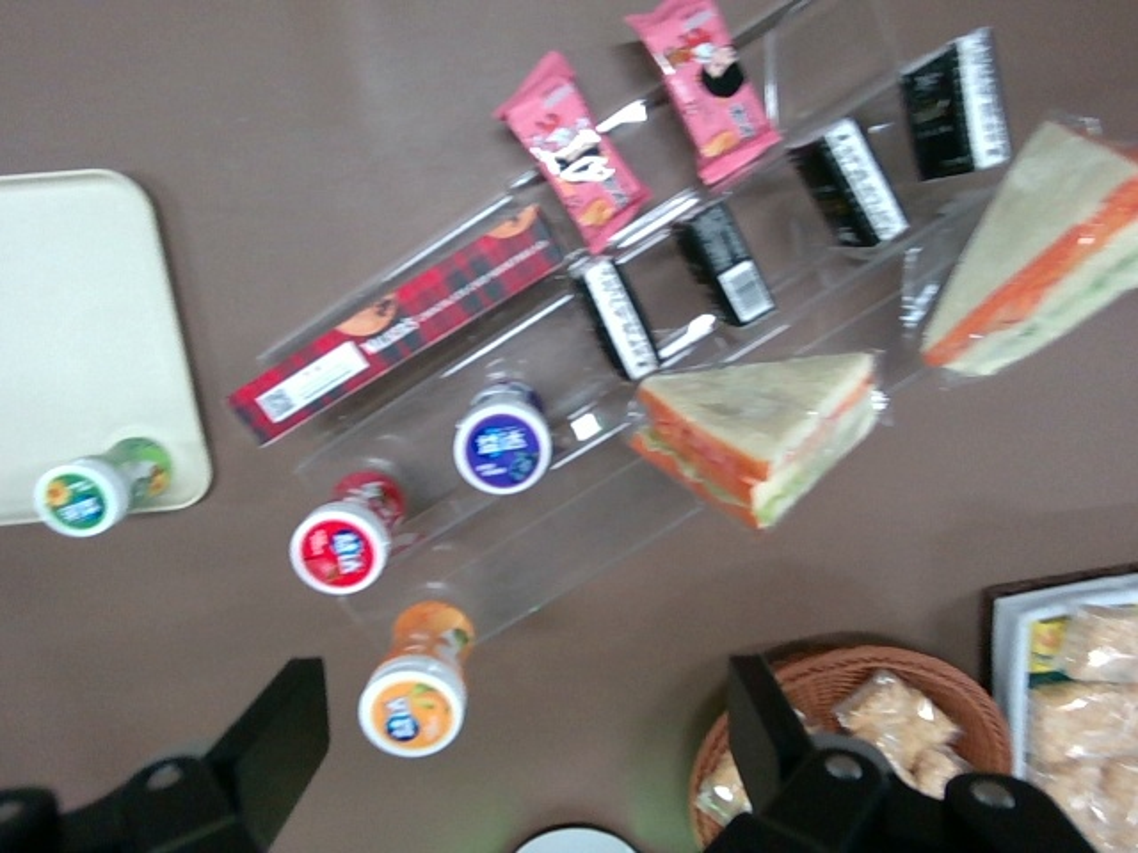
Query: As a diptych made by cutting this image in two, which panel shows the sandwich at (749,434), right or left?
Result: right
Query: To spot the sandwich near the end of an edge-to-edge sweep of the photo, should the sweep begin at the right or left edge?
Result: left
